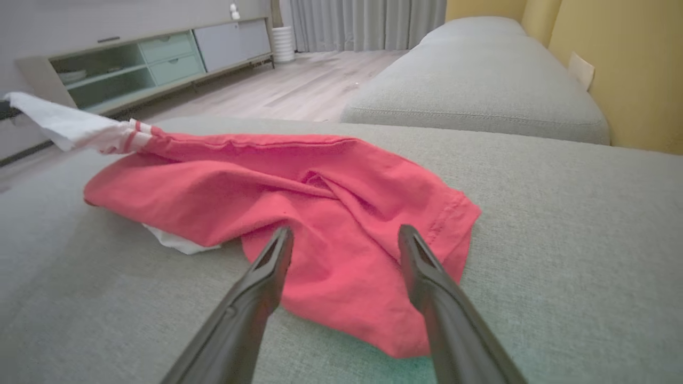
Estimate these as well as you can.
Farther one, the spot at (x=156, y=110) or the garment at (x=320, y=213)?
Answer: spot at (x=156, y=110)
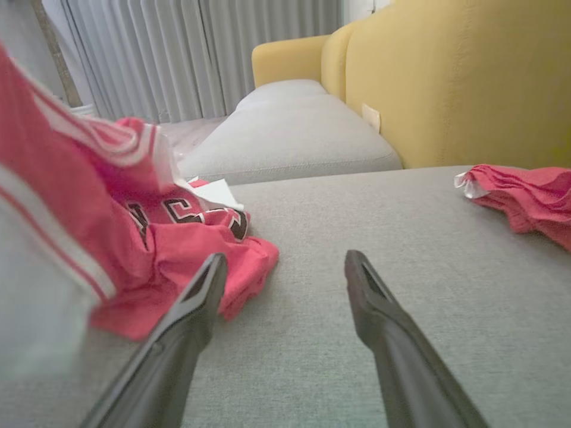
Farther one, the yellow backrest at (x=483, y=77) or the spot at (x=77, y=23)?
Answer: spot at (x=77, y=23)
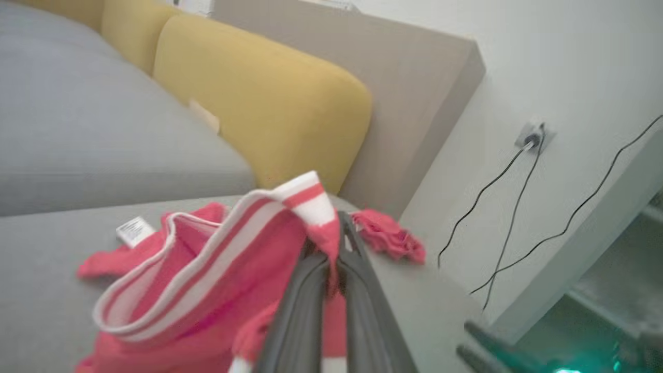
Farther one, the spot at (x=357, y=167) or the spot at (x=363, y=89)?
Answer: spot at (x=357, y=167)
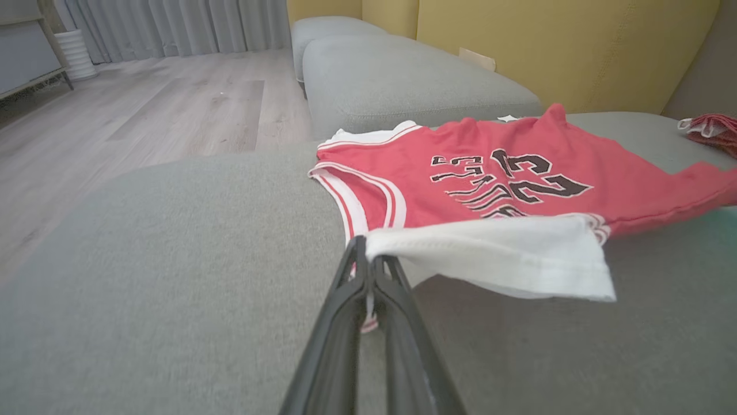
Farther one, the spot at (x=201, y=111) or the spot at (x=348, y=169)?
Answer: spot at (x=201, y=111)
